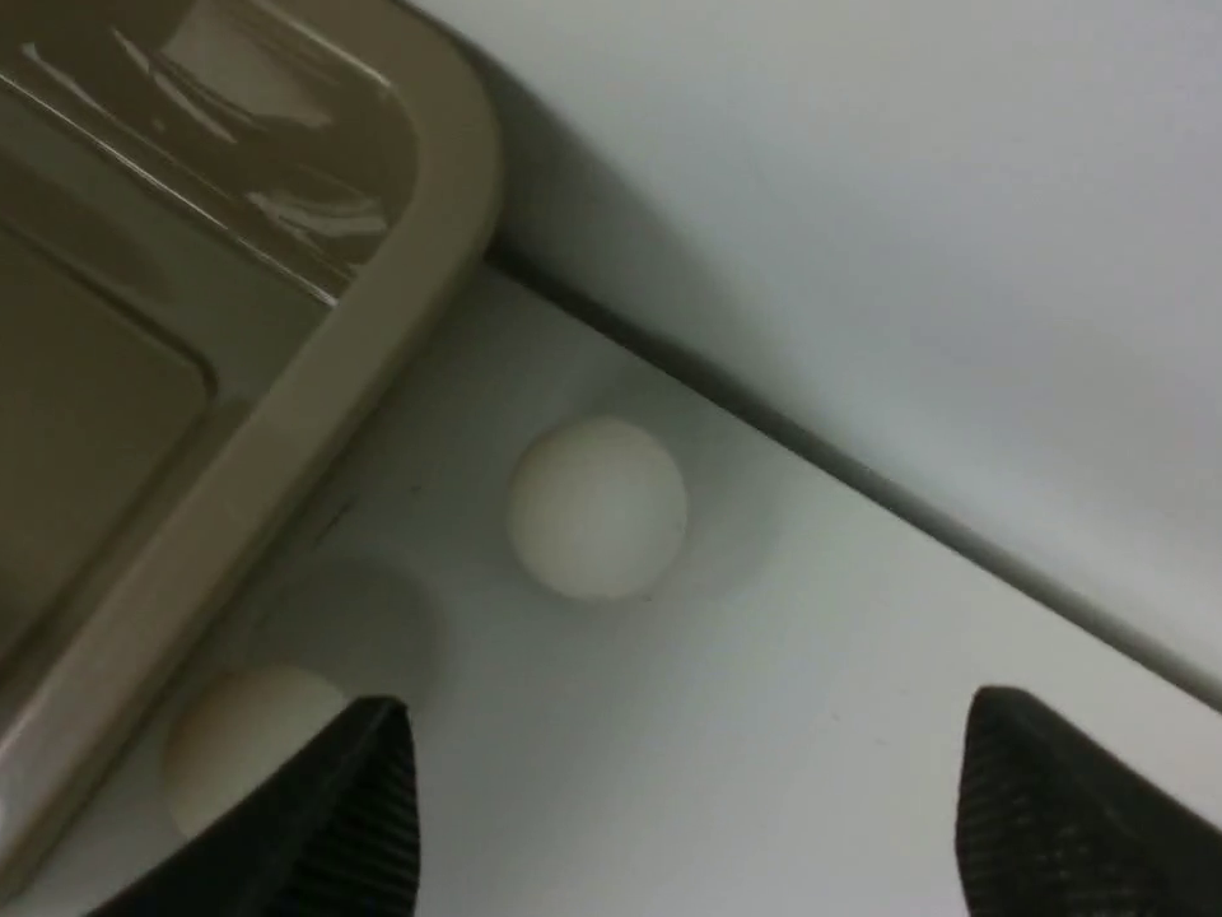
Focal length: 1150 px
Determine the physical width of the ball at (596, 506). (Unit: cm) It measures about 3.8 cm.
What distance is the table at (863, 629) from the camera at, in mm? Close to 268 mm.
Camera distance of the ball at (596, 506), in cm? Depth: 23.7 cm.
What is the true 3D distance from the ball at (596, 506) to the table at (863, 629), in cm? approx 7.4 cm
